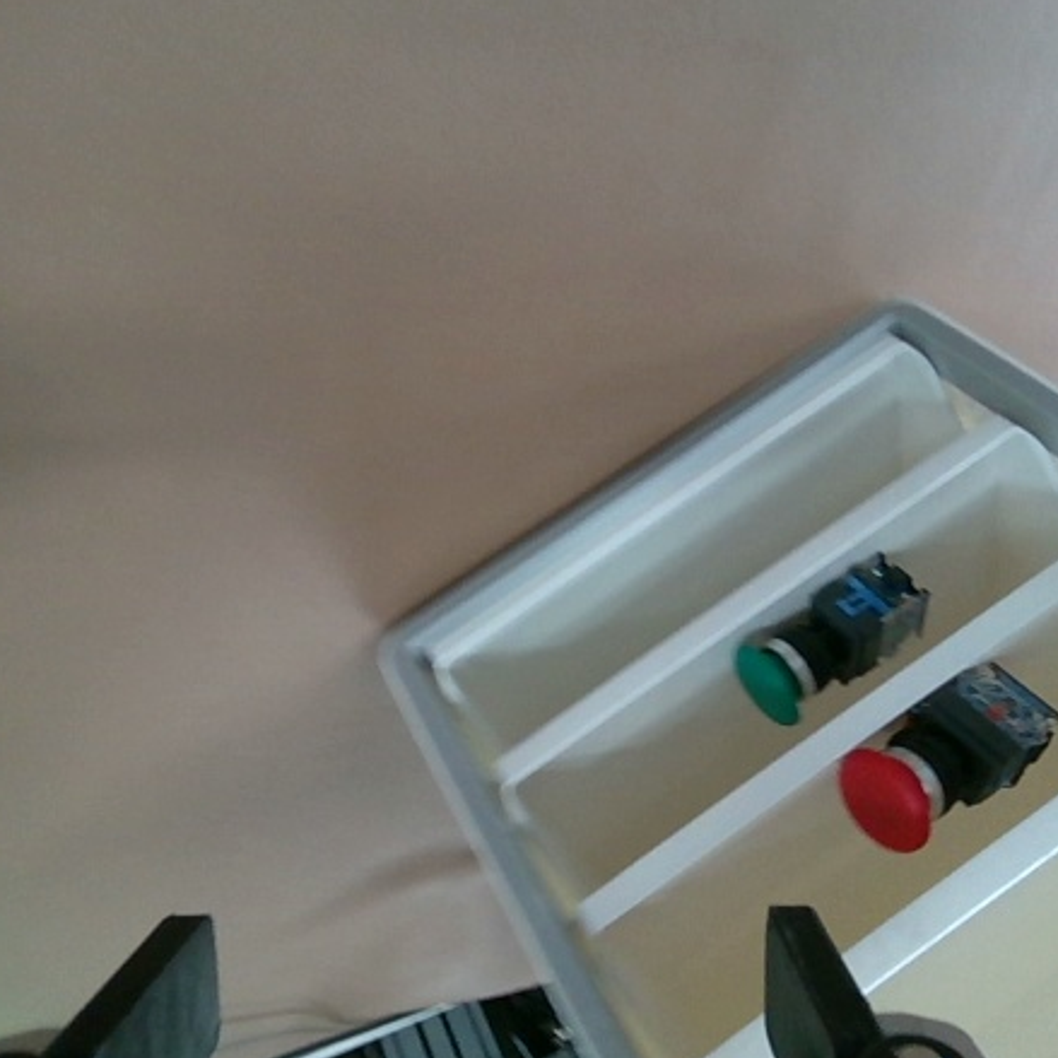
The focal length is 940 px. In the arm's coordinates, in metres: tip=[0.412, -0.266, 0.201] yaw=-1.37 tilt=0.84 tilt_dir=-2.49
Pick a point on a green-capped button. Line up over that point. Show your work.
Green-capped button: at (832, 651)
Spot straight below the gripper: (225, 355)
Gap right in the image ~ 0.183 m
Gap up in the image ~ -0.136 m
Image right, in the arm's axes = (cos(yaw), sin(yaw)) = (cos(-1.37), sin(-1.37)) = (0.199, -0.980)
Image up, in the arm's axes = (-sin(yaw), cos(yaw)) = (0.980, 0.199)
Move = gap right * image right + gap up * image up = 0.183 * (0.199, -0.980) + (-0.136) * (0.980, 0.199) = (-0.097, -0.206) m
Target = tip + move = (0.412, -0.266) + (-0.097, -0.206) = (0.315, -0.472) m
Distance to move = sqrt((-0.097)**2 + (-0.206)**2) = 0.228 m
Lined up before moving (within 0.02 m)? 0.228 >= 0.02, so no
